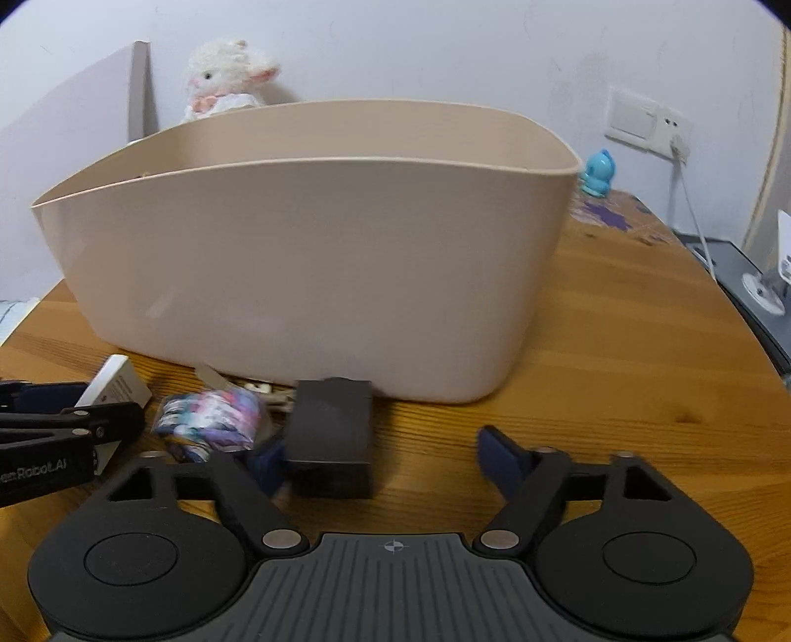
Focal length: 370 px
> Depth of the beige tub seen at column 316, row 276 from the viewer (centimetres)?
Close to 12.2 centimetres.
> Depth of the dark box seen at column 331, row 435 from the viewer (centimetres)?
Close to 12.8 centimetres.
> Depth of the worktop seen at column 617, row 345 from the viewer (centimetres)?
Close to 21.3 centimetres.
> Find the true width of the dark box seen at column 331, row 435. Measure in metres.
It measures about 0.032 metres.
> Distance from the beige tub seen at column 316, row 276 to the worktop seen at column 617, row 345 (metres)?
About 0.197 metres apart.
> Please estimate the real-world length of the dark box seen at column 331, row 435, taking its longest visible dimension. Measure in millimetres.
Probably 48 millimetres.
